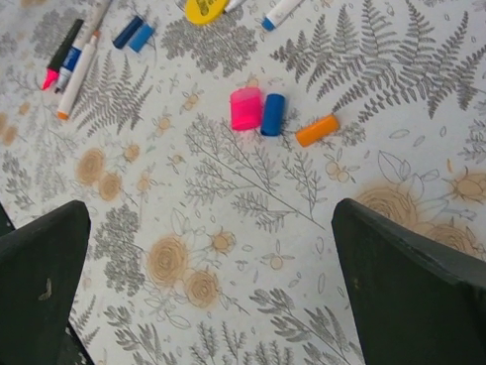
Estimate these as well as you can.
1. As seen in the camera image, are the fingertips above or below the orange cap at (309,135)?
Below
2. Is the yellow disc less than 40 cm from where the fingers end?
Yes
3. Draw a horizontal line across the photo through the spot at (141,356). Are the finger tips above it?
Yes
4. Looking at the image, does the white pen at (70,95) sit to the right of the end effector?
No
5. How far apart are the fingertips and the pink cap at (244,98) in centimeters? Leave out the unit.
21
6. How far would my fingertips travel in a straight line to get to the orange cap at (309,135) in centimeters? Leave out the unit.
18
